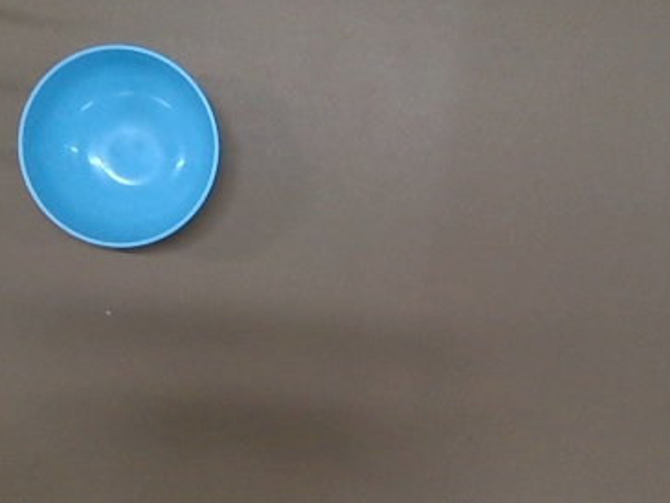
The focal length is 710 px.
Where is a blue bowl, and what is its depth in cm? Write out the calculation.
Position in the image: (120, 134)
Edges: (118, 46), (118, 246)
Apparent size = 246 - 46 = 200 px
Real size ~ 13.4 cm
Depth = focal length * real size / apparent size = 710 * 13.4 / 200 = 47.6 cm
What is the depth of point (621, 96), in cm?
52.3
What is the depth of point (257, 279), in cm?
53.5
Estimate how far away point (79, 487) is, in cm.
55.1
